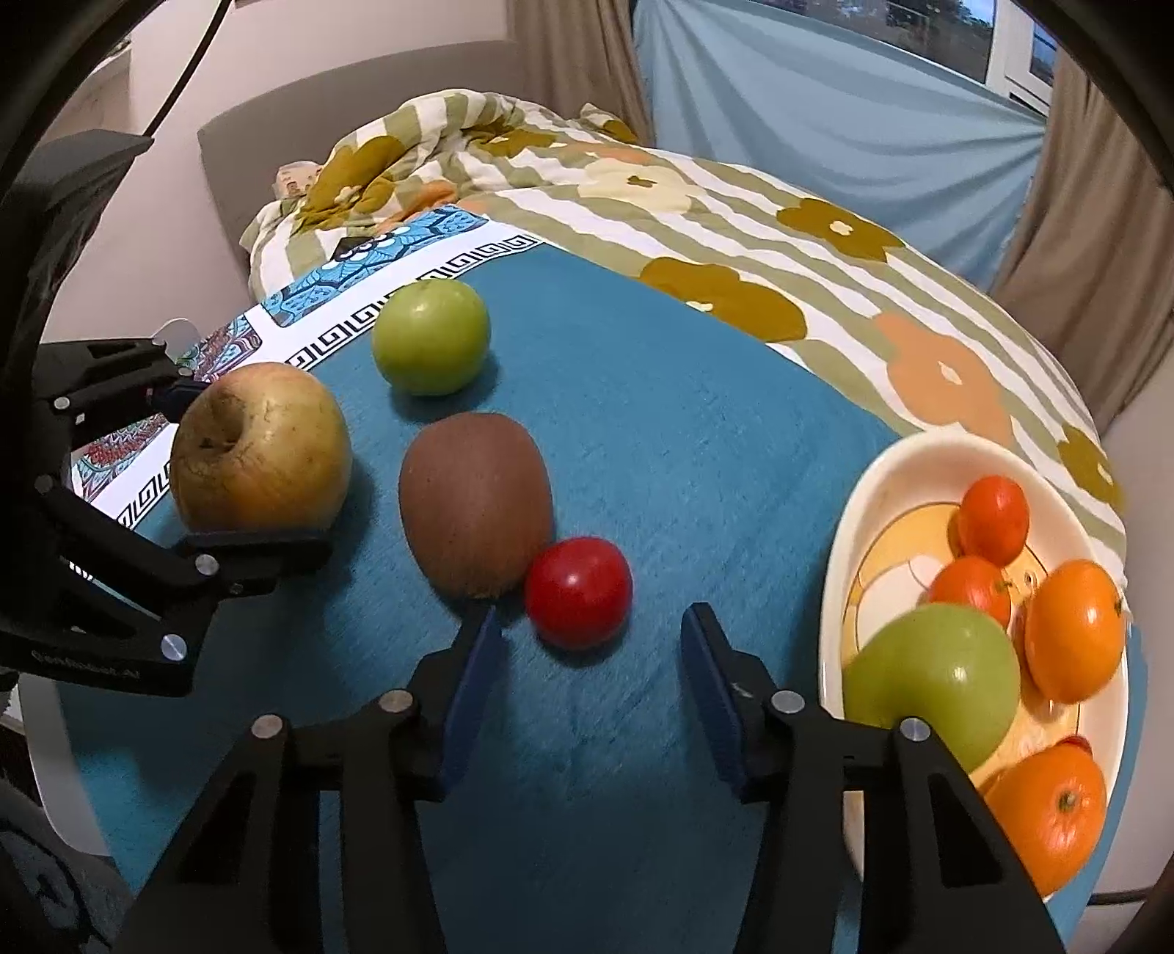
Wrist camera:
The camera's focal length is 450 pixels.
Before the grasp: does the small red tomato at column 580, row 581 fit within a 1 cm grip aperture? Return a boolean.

False

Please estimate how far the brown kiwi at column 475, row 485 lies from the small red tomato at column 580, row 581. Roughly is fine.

4 cm.

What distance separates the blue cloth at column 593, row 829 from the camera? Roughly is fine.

10 cm.

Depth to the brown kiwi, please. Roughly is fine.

12 cm.

